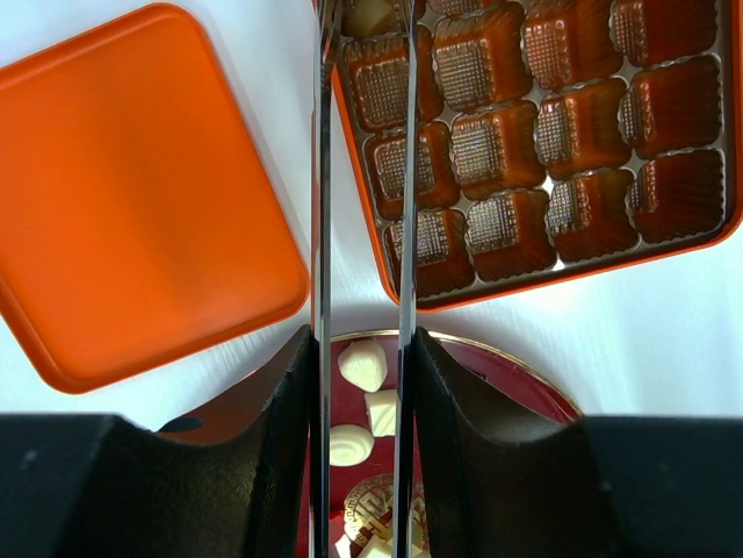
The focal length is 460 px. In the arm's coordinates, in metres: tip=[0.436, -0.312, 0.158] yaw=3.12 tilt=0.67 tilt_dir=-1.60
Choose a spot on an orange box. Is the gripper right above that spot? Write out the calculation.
Orange box: at (697, 242)
Where the gripper would land: (361, 265)
Offset right in the picture ≈ 0.170 m
Offset up in the picture ≈ 0.023 m
Picture right, in the arm's axes = (cos(yaw), sin(yaw)) = (cos(3.12), sin(3.12)) = (-1.000, 0.022)
Picture up, in the arm's axes = (-sin(yaw), cos(yaw)) = (-0.022, -1.000)
Move = offset right × picture right + offset up × picture up = 0.170 × (-1.000, 0.022) + 0.023 × (-0.022, -1.000) = (-0.171, -0.019) m
Target = tip + move = (0.436, -0.312) + (-0.171, -0.019) = (0.265, -0.331) m
Distance to move = √((-0.171)² + (-0.019)²) = 0.172 m
Lined up (within 0.02 m)? 0.172 ≥ 0.02, so no
